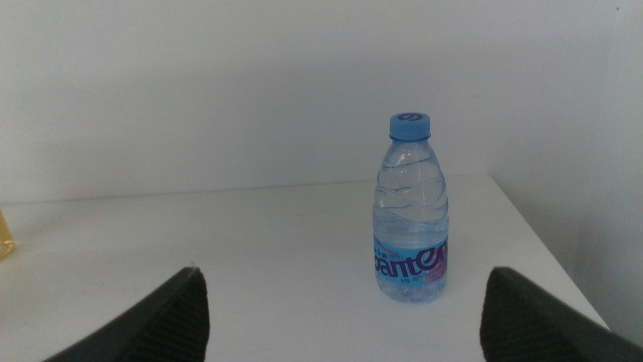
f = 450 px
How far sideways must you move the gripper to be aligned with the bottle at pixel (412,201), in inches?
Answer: Probably 2.6 in to the right.
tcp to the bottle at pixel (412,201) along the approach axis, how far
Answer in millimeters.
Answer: About 239 mm.
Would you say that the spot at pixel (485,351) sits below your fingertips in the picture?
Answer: Yes.
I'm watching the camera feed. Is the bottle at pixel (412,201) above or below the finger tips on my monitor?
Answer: In the shot, the bottle at pixel (412,201) is above the finger tips.
